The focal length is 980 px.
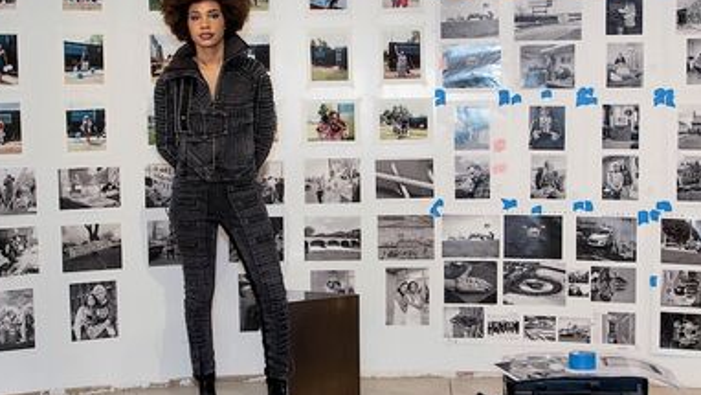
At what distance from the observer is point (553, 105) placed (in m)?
4.46

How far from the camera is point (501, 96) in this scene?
4492 mm

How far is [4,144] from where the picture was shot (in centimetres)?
427

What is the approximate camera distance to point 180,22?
4030mm

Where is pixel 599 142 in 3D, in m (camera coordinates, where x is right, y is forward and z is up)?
(1.13, 4.43, 0.25)

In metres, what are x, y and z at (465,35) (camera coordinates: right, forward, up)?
(0.53, 4.50, 0.75)

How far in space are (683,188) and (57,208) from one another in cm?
278

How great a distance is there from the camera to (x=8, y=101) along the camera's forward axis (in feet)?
14.0

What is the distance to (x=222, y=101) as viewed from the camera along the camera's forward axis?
3.91 metres

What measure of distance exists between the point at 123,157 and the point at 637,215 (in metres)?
2.33

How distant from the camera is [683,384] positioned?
4.44 metres

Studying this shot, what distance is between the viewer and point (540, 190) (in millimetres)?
4501

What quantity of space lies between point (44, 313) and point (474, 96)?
2.16 metres

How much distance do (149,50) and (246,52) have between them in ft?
2.26

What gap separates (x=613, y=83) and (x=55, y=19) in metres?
2.51

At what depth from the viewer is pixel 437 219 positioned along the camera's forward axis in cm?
457

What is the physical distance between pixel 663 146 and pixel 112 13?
254 centimetres

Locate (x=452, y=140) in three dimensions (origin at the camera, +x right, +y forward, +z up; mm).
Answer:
(473, 4548, 265)
